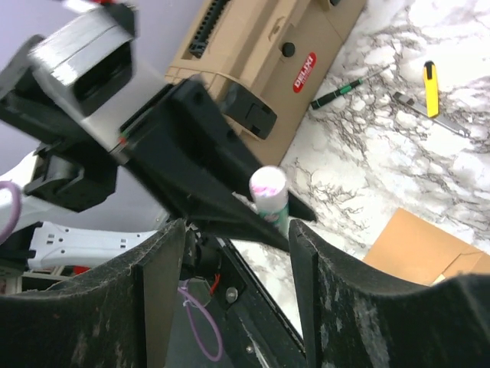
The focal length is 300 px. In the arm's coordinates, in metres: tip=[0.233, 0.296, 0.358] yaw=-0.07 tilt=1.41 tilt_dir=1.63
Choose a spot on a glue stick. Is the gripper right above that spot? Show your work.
Glue stick: pixel (268, 184)
Spot straight below the gripper: (416, 296)
Gap right in the picture ≈ 0.010 m (measured in the arm's xy plane; from this camera angle, the point appears left of the landing spot)
Gap up in the picture ≈ 0.027 m
Picture right, in the arm's axes = (cos(yaw), sin(yaw)) = (cos(-0.07), sin(-0.07)) = (0.998, -0.070)
Picture up, in the arm's axes = (-sin(yaw), cos(yaw)) = (0.070, 0.998)
Move = gap right × picture right + gap up × picture up = 0.010 × (0.998, -0.070) + 0.027 × (0.070, 0.998) = (0.012, 0.026) m
New position = tip + move = (0.233, 0.296) + (0.012, 0.026) = (0.245, 0.322) m
Length of the move = √(0.012² + 0.026²) = 0.029 m
Lined up (within 0.02 m)? 0.029 ≥ 0.02, so no
